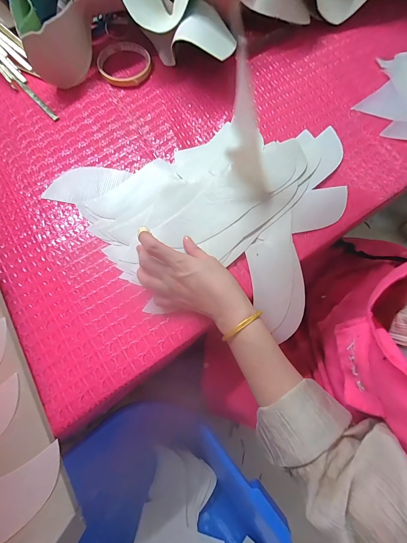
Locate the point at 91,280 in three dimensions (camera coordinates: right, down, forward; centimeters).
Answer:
(-14.5, 1.2, 32.2)

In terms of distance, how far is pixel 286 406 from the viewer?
0.791 feet

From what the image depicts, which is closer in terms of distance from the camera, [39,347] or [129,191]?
[39,347]

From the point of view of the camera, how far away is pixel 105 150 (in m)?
0.375

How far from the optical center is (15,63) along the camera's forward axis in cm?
40.8

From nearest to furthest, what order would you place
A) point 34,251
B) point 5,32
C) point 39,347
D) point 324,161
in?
point 39,347, point 34,251, point 324,161, point 5,32

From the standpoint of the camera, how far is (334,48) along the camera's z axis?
441mm

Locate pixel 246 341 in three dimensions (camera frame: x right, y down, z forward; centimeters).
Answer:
(4.3, 7.0, 25.2)

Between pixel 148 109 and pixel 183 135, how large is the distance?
3.03 inches

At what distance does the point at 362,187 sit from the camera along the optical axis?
1.195ft

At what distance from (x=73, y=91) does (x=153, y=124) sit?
0.149 m

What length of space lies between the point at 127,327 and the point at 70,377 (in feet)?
0.275

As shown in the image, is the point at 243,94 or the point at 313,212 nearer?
the point at 313,212

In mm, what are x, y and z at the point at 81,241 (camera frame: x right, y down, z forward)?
(-164, -41, 337)

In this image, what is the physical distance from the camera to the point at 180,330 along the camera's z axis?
306mm

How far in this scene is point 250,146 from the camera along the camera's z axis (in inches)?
13.74

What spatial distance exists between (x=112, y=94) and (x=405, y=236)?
1378 millimetres

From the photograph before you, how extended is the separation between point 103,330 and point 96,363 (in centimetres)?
3.8

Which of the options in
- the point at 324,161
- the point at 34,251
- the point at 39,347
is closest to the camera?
the point at 39,347

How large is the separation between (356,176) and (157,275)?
32.7cm

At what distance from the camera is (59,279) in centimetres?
32.2

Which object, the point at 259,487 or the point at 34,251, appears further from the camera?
the point at 259,487

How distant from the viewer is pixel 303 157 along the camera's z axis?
369 mm
